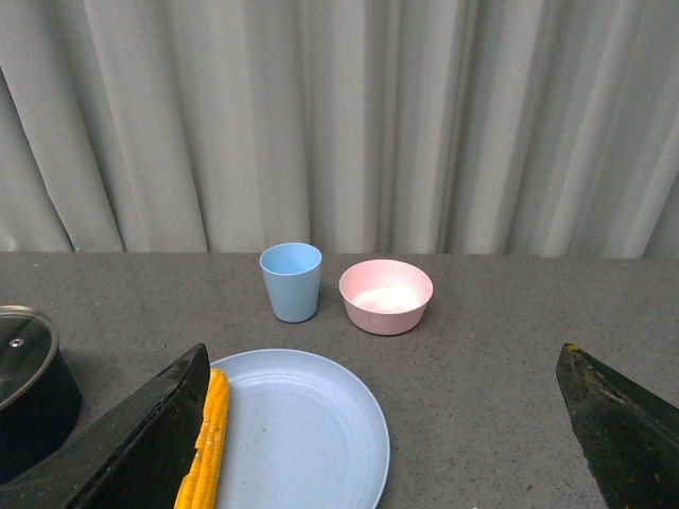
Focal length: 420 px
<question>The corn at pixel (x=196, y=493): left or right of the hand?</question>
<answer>Left</answer>
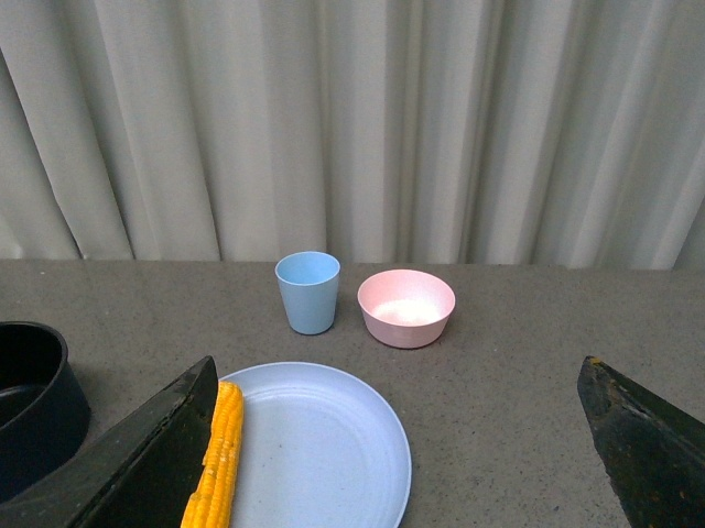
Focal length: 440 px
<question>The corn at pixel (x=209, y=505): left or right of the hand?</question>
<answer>Left</answer>
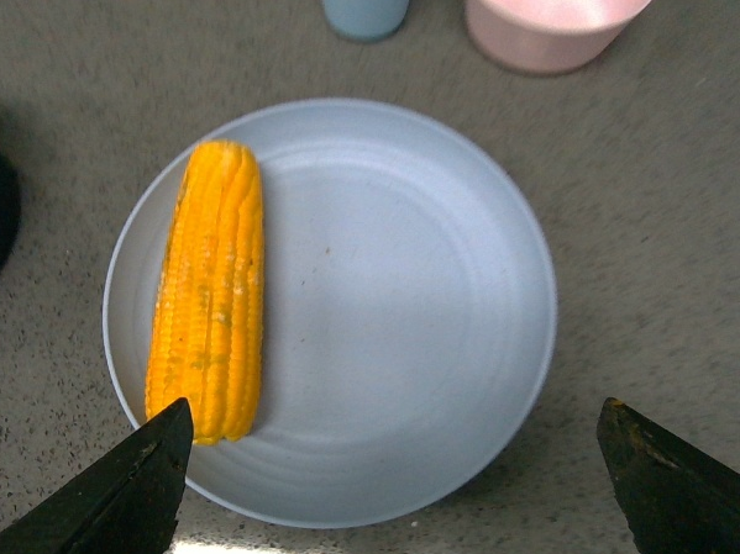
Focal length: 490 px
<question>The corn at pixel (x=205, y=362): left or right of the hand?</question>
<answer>Left</answer>
